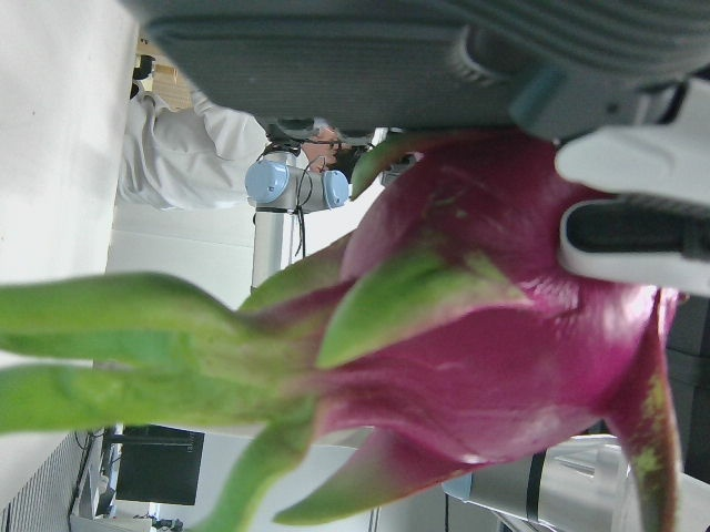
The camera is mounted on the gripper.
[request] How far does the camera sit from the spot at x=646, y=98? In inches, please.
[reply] Roughly 2.7 inches
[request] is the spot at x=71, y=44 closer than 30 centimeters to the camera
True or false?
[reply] False
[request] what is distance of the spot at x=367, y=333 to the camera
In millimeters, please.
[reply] Roughly 100 millimeters
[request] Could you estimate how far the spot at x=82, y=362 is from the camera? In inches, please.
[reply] Roughly 7.9 inches
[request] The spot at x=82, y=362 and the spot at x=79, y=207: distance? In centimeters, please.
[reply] Roughly 93.2 centimeters
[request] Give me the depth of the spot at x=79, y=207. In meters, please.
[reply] Roughly 1.009 meters
